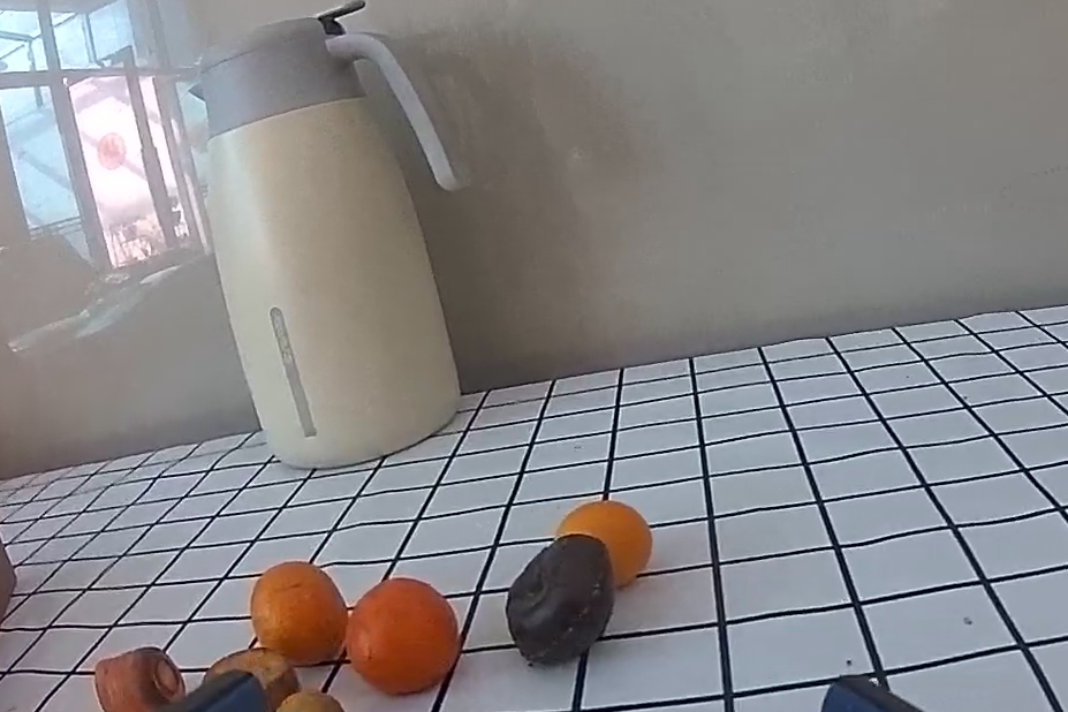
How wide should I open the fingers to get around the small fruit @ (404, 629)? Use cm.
Around 3.8 cm across.
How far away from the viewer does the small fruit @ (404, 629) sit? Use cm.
I'd say 27.5 cm.
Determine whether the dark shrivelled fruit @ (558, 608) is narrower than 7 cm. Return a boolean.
true
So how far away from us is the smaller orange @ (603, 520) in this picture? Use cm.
Roughly 31.0 cm.
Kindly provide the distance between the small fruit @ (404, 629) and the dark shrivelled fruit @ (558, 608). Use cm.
5.1 cm or so.
